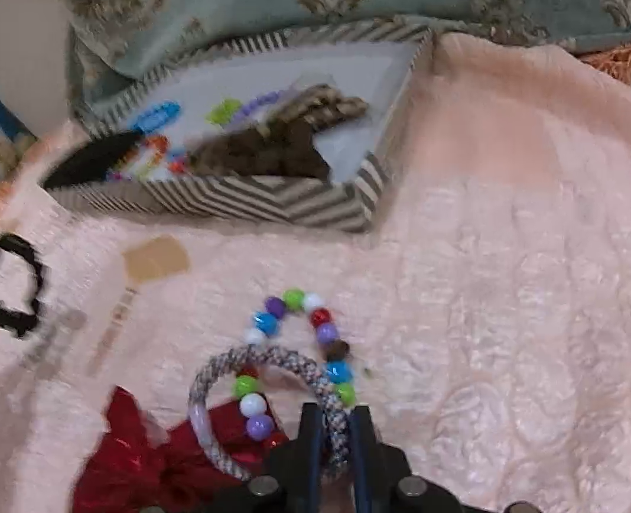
The camera sees the surface at (278, 432) at a depth of 12.0 centimeters.
The camera sees the surface at (94, 294) at a depth of 21.5 centimeters.
The camera sees the surface at (505, 165) at a depth of 18.9 centimeters.
The camera sees the surface at (66, 428) at a depth of 14.8 centimeters.
The camera sees the surface at (563, 304) at a depth of 12.7 centimeters.
The camera sees the surface at (247, 17) at a depth of 33.8 centimeters.
The estimated depth of the surface at (485, 162) from the camera is 19.3 centimeters.
